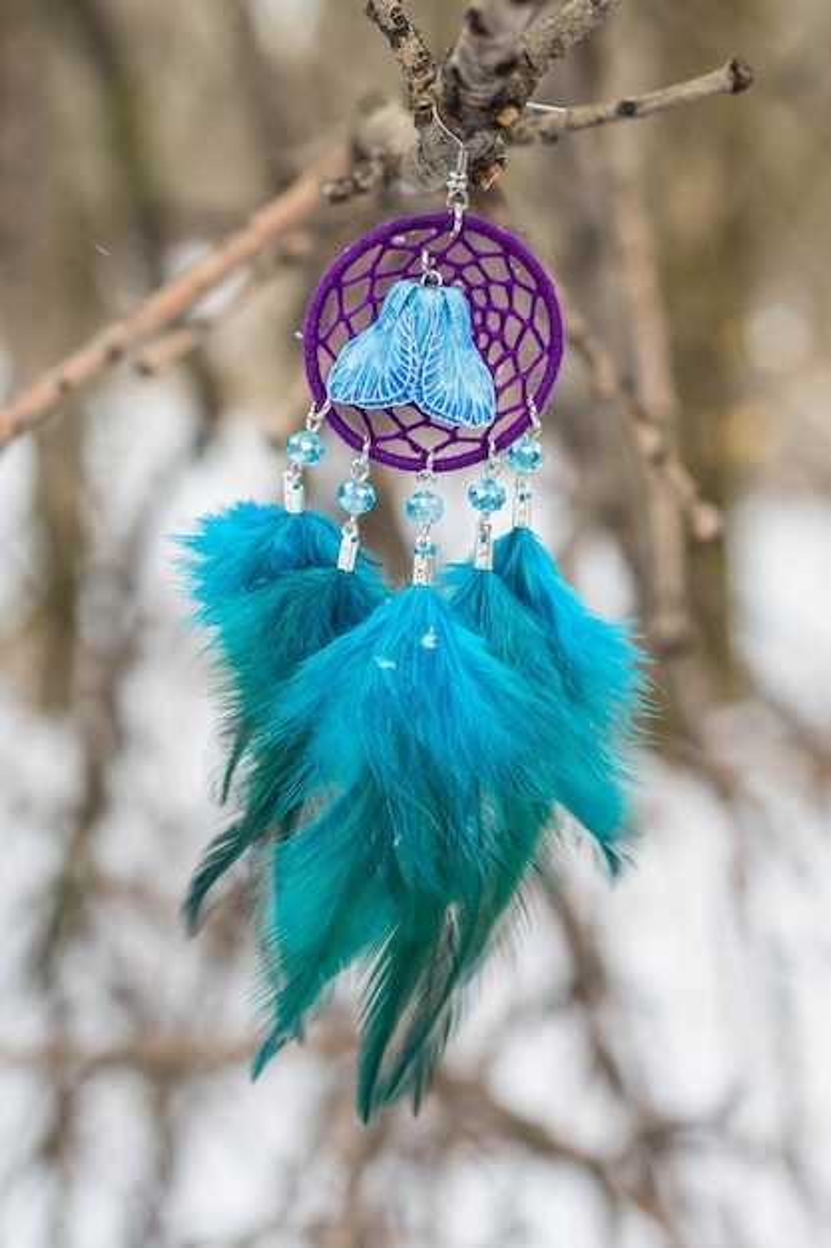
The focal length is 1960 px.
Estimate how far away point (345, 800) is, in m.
0.291
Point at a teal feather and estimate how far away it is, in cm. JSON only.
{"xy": [393, 828], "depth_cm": 28.8}
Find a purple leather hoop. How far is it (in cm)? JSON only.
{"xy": [495, 331], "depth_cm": 31.5}
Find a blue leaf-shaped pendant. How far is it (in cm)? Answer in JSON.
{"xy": [417, 359], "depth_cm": 28.4}
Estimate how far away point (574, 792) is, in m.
0.299
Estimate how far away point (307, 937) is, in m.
0.294
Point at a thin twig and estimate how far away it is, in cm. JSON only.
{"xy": [640, 423], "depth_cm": 36.2}
